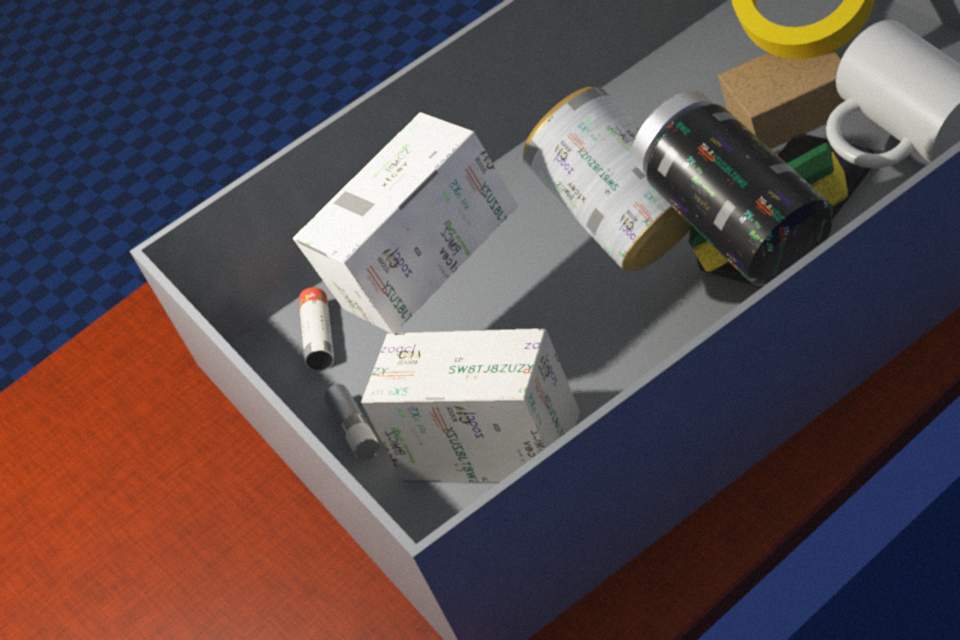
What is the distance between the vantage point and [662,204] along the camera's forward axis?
1.220 meters

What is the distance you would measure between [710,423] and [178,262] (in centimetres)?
43.2

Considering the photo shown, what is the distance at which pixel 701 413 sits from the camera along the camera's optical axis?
1.128 m

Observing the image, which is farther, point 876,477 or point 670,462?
point 670,462

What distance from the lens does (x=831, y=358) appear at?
117.2 cm

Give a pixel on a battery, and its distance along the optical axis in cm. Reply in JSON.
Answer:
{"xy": [351, 422], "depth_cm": 128.9}

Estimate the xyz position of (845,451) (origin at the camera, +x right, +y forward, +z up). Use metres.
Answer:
(0.227, 1.165, -0.082)

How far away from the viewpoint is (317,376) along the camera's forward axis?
136.1 cm

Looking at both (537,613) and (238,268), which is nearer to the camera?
(537,613)

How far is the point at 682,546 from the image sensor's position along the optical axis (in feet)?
3.779

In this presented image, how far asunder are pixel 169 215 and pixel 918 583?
2.279 metres

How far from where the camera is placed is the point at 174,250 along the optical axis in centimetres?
135.0

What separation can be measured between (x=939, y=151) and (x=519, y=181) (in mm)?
330

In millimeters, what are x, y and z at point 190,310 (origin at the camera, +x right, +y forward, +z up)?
(-196, 1268, 6)

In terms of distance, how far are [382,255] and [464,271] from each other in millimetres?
186

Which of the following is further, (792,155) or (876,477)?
(792,155)

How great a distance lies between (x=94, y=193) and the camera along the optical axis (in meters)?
2.845

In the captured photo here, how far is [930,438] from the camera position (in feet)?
1.821
